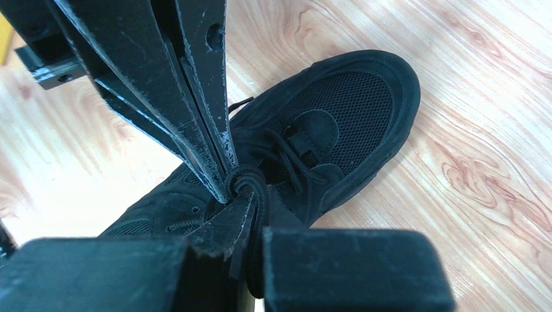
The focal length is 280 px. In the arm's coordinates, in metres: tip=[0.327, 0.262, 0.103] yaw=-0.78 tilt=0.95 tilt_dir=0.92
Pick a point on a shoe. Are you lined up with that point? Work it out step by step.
Shoe: pixel (321, 130)
Where the gripper would land if lowered straight down: (286, 182)
Gap right in the picture ~ 0.031 m
Gap up in the picture ~ 0.032 m
Picture right, in the arm's axes = (cos(yaw), sin(yaw)) = (cos(-0.78), sin(-0.78)) = (0.711, -0.703)
Picture up, in the arm's axes = (-sin(yaw), cos(yaw)) = (0.703, 0.711)
Move = gap right * picture right + gap up * picture up = 0.031 * (0.711, -0.703) + 0.032 * (0.703, 0.711) = (0.045, 0.001) m
New position = tip + move = (0.327, 0.262) + (0.045, 0.001) = (0.372, 0.263) m
Distance to move = sqrt(0.045**2 + 0.001**2) = 0.045 m
Lined up (within 0.02 m)? 0.045 >= 0.02, so no
